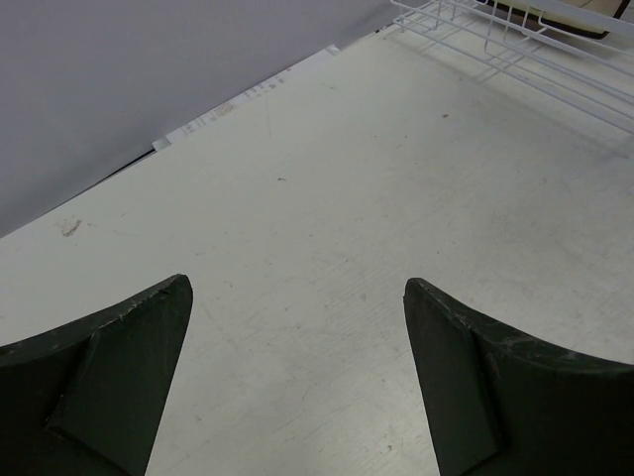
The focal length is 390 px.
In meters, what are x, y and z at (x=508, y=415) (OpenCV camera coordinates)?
(0.037, 0.032, 0.071)

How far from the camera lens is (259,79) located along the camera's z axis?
60.0 centimetres

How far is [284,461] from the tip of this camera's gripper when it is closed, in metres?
0.19

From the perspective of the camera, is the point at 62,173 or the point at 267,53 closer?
the point at 62,173

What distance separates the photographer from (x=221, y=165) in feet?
1.59

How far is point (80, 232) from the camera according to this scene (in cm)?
46.5

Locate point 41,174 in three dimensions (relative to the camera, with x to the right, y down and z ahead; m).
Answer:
(-0.353, -0.089, 0.506)

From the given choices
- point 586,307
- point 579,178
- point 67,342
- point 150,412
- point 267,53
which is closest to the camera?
point 67,342

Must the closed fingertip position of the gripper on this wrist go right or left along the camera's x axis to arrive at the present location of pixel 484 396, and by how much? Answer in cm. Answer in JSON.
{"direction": "right", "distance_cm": 4.2}

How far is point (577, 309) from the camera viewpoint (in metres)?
0.30

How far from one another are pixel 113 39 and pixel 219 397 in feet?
1.40

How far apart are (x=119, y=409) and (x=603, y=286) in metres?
0.35

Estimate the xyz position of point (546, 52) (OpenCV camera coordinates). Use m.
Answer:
(0.299, -0.239, 0.486)

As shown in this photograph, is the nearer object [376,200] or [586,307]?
[586,307]

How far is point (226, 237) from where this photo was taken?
0.41 m

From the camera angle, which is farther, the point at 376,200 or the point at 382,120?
the point at 382,120

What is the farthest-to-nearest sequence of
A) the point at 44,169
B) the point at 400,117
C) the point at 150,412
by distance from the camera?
1. the point at 44,169
2. the point at 400,117
3. the point at 150,412

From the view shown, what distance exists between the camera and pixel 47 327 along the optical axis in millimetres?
390

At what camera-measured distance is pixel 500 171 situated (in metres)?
0.39

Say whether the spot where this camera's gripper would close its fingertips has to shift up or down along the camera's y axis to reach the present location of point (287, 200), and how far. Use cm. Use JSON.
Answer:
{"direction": "up", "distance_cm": 6.1}

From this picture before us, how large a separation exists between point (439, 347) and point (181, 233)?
0.37m

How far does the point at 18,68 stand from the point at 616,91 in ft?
2.16

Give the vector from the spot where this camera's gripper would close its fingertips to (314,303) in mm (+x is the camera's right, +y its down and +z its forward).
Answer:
(10, 39, 198)

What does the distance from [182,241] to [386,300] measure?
229 mm

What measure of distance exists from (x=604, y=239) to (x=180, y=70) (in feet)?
1.72

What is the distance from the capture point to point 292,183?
0.44 metres

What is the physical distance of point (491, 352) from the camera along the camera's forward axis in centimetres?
7.8
